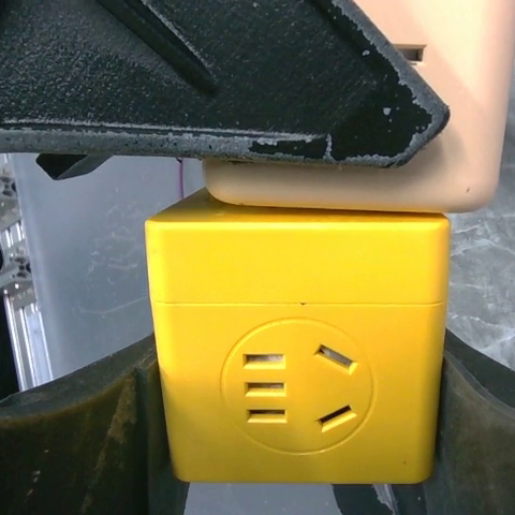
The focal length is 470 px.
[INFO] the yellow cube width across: 5.7 cm
